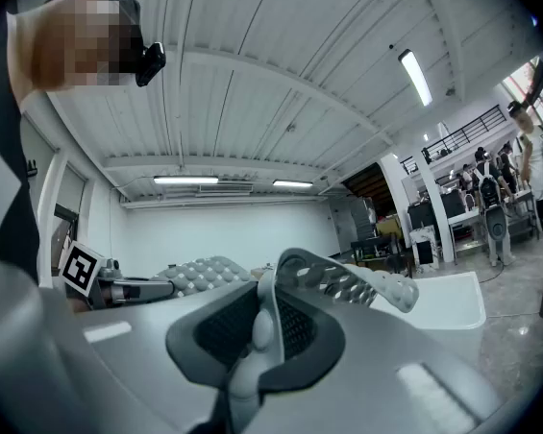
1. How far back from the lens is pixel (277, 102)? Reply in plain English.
Depth: 1.56 m.
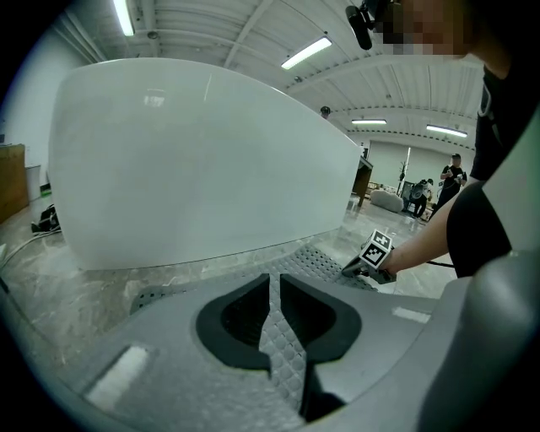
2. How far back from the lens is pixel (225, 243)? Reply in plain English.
Depth: 0.42 m.
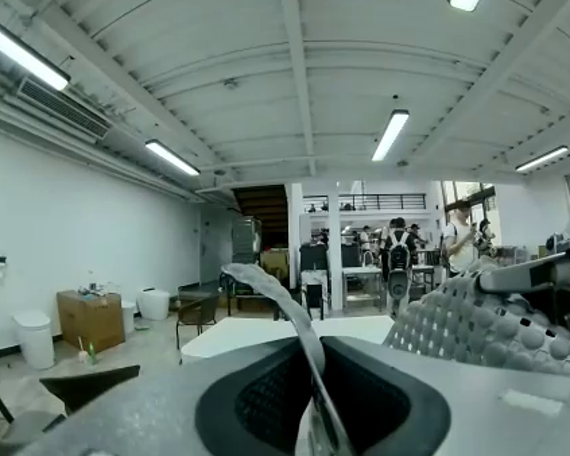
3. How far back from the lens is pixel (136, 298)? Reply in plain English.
Depth: 3.30 m.
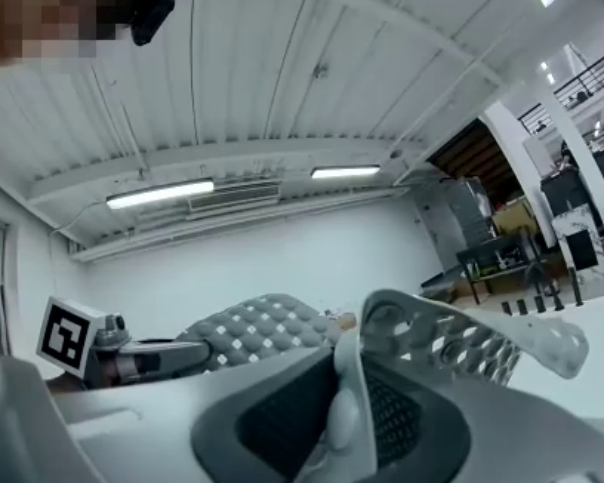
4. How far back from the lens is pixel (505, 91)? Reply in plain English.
Depth: 1.88 m.
